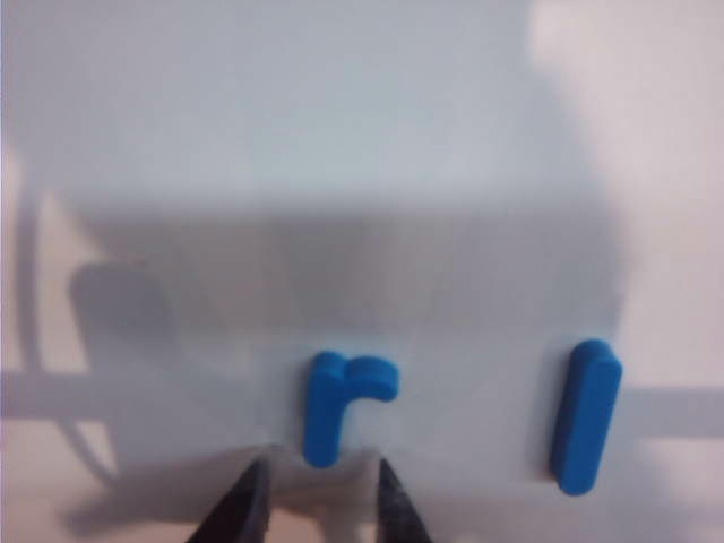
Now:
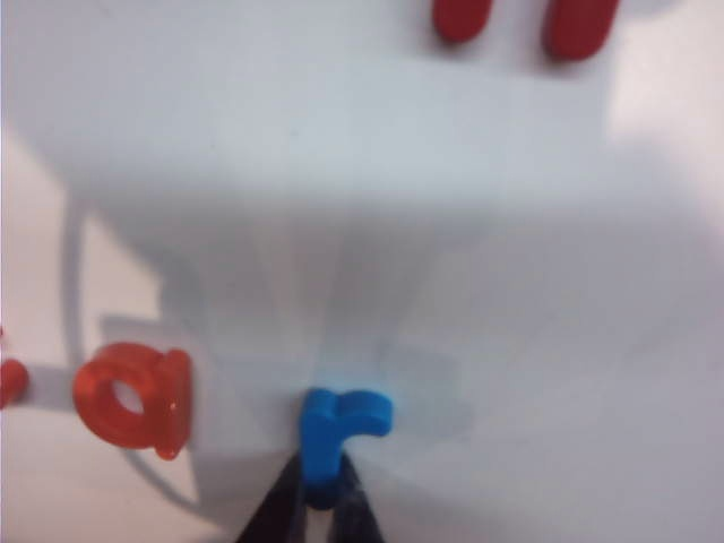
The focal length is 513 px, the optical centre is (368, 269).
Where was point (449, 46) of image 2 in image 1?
out of view
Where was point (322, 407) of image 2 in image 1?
moved
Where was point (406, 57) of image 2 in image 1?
out of view
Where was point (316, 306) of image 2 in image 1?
out of view
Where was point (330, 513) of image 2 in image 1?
on the gripper
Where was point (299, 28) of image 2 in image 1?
out of view
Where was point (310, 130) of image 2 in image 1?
out of view
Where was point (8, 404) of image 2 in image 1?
out of view
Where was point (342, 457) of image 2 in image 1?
on the gripper
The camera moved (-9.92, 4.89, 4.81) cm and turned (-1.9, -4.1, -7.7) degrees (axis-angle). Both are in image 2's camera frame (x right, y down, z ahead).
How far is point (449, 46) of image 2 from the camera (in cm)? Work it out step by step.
In image 1: out of view, so can't triangulate
Estimated depth ≈ 6.5 cm
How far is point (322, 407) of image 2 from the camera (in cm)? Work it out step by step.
In image 1: it moved, so can't triangulate
Estimated depth ≈ 8.9 cm
